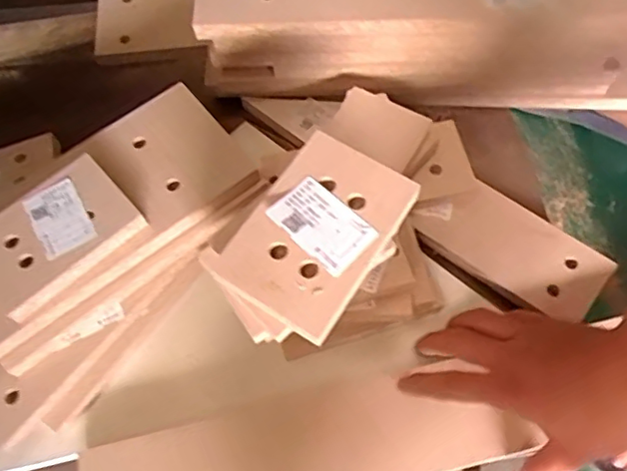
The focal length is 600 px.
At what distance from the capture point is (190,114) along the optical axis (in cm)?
53.7

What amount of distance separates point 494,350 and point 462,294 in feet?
0.307

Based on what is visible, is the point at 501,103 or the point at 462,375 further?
the point at 501,103

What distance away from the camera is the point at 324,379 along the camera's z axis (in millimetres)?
483

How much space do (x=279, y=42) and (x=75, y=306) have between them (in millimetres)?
280

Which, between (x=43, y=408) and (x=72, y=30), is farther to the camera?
(x=72, y=30)

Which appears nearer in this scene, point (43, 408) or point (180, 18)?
point (43, 408)

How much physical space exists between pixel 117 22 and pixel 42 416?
16.85 inches

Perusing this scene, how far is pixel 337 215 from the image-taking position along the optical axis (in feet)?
1.221

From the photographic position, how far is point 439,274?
1.703 feet

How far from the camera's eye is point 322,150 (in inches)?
15.23

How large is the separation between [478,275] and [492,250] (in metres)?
0.027

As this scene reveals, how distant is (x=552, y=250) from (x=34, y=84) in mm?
574

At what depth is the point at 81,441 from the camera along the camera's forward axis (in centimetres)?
48.3

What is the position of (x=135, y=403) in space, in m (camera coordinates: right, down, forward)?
(-0.148, 0.139, 0.495)

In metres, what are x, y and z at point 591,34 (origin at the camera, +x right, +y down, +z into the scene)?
(0.245, -0.178, 0.527)

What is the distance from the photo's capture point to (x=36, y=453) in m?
0.478

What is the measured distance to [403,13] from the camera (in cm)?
50.4

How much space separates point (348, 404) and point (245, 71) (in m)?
0.317

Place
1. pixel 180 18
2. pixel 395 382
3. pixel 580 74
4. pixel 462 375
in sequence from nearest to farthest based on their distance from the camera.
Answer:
1. pixel 462 375
2. pixel 395 382
3. pixel 580 74
4. pixel 180 18

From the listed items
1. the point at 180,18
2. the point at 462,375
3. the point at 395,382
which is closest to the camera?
the point at 462,375

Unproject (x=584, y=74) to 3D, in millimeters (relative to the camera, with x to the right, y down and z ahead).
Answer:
(263, -156, 579)

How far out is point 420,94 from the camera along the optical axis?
23.44 inches
